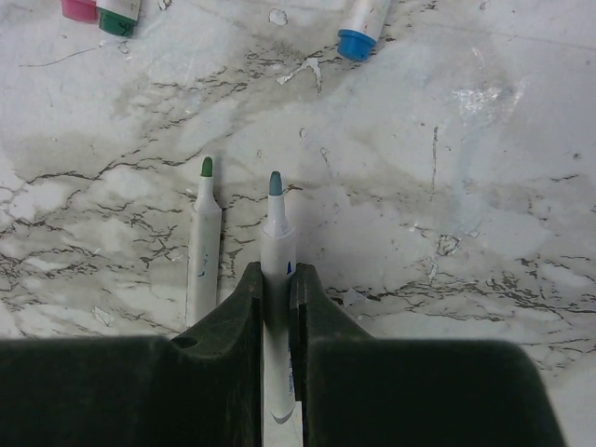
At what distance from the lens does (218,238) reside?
15.0 centimetres

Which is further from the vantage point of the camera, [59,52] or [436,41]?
[59,52]

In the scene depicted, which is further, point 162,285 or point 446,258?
point 162,285

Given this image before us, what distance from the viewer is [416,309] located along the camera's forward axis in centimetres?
15.0

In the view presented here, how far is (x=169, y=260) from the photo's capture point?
16.2cm

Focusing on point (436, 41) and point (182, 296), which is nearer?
point (436, 41)

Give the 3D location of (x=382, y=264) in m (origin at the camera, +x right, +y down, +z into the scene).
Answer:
(0.033, 0.016, 0.146)

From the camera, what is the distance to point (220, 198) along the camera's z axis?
149 millimetres

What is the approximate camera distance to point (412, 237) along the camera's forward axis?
0.141 metres

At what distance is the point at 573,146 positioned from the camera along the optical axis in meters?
0.122

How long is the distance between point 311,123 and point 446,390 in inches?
4.52

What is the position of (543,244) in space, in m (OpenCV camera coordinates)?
(0.089, 0.007, 0.133)

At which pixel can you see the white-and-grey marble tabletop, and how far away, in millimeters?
[447,186], 133 millimeters

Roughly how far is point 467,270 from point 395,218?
35 millimetres

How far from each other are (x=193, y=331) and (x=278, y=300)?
5.1cm

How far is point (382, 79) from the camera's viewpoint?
12.5 cm

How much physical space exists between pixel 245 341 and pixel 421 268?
9.2 centimetres

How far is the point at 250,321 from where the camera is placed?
89 millimetres
